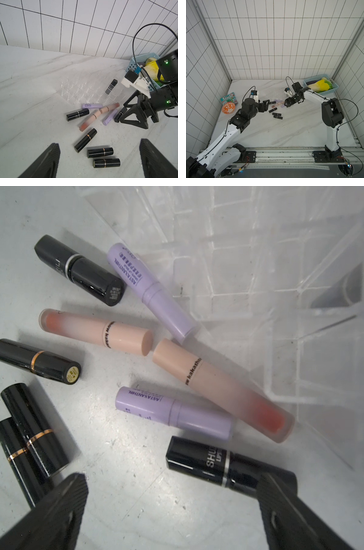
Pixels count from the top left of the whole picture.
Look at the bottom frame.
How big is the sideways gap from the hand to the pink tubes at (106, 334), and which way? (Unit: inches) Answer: left by 1.9
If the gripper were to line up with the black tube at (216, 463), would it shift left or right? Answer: right
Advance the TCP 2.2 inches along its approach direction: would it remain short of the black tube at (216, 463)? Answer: no
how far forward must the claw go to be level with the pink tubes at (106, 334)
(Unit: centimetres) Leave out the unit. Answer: 7.7
